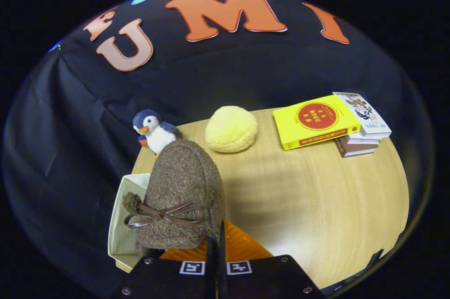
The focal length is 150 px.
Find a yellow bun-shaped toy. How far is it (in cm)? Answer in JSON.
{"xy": [232, 126], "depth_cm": 41.1}
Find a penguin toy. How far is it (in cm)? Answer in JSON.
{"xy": [155, 129], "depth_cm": 50.5}
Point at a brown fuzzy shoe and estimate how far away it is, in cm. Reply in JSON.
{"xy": [179, 213], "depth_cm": 11.5}
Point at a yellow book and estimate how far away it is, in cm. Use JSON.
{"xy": [316, 120], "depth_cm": 37.4}
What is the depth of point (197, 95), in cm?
61.7
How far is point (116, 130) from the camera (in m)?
0.822
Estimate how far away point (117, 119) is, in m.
0.800
